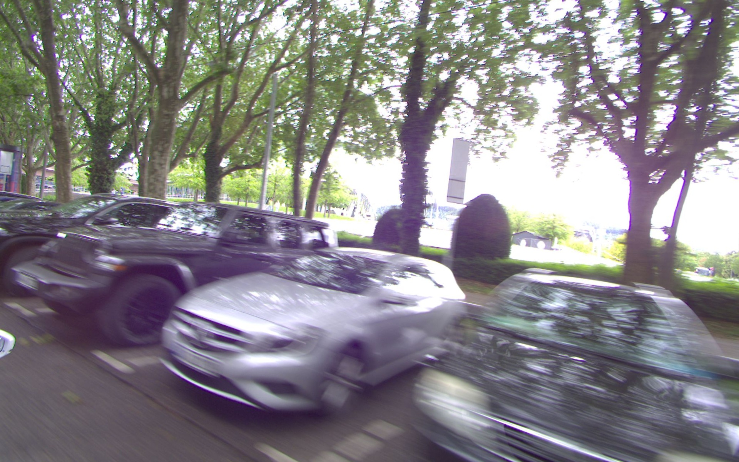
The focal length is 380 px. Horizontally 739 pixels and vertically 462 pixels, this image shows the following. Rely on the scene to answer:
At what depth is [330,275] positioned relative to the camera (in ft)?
17.4

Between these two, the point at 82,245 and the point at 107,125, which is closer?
the point at 82,245

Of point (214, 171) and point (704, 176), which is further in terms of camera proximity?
point (214, 171)

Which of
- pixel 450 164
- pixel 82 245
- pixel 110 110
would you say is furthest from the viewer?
pixel 110 110

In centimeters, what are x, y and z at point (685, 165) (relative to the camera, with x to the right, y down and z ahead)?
(434, -101, 524)

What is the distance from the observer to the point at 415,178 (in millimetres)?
15164

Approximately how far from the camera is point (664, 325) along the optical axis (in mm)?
3380

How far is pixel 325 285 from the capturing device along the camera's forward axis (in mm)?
3993

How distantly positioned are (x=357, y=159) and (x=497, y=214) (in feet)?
40.0

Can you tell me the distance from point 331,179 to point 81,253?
811 inches

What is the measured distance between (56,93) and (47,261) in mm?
15599

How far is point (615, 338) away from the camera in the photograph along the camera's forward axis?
3.55m

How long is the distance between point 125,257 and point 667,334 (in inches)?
208

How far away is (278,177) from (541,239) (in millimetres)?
42485

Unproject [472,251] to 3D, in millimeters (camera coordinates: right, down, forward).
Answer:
(4121, 421, 15480)

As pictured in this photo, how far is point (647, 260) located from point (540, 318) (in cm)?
972

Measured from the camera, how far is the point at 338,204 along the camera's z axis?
61.1m

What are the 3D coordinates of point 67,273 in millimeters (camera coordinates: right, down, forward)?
(-3428, 345, 4291)

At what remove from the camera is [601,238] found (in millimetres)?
50662

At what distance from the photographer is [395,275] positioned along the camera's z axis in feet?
14.0

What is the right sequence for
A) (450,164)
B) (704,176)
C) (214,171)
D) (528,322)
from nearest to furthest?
(528,322), (704,176), (450,164), (214,171)

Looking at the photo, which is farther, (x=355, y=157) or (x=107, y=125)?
(x=107, y=125)

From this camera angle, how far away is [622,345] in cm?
353
